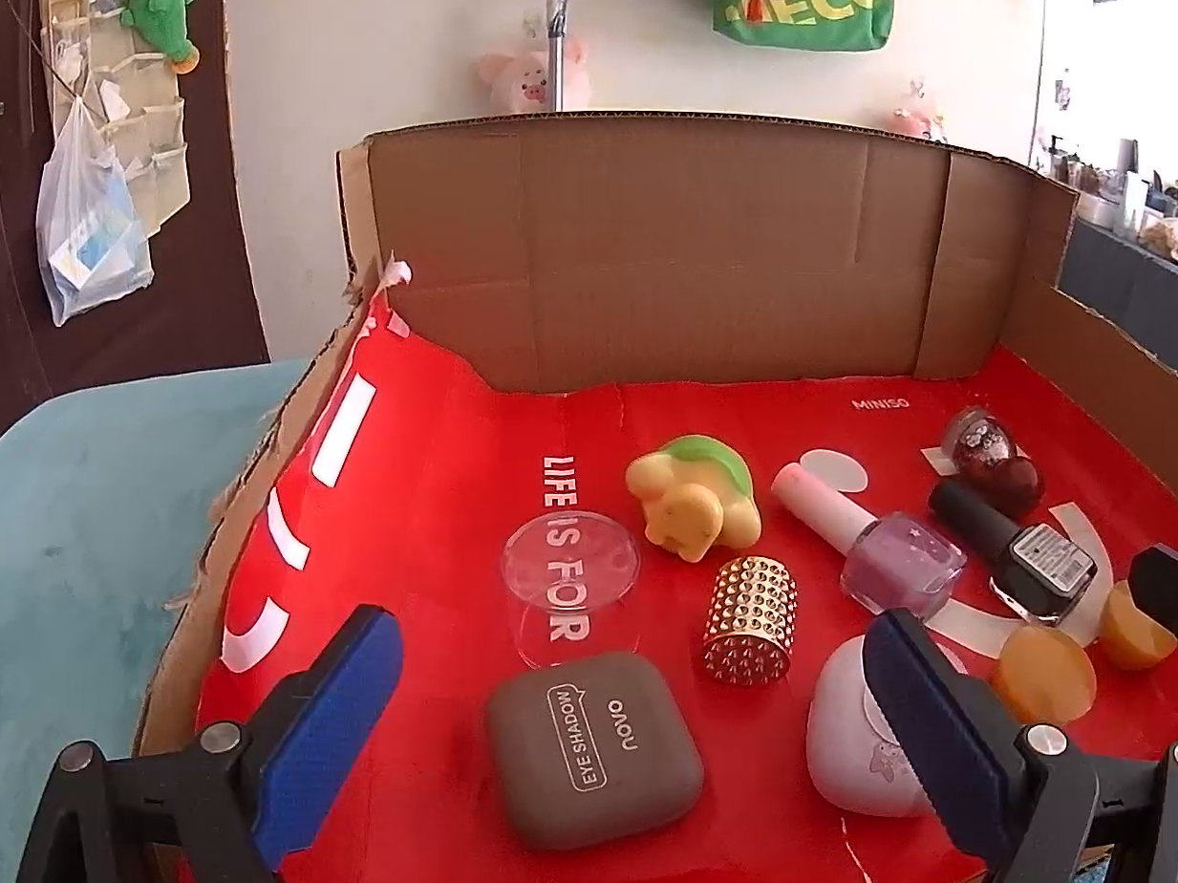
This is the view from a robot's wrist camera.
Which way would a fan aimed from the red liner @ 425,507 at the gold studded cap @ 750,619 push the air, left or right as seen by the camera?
Right

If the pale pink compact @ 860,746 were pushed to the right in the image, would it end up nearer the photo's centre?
No

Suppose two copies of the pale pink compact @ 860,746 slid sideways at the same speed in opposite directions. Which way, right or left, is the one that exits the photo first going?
Right

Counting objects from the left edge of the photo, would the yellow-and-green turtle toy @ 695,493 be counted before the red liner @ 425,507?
No

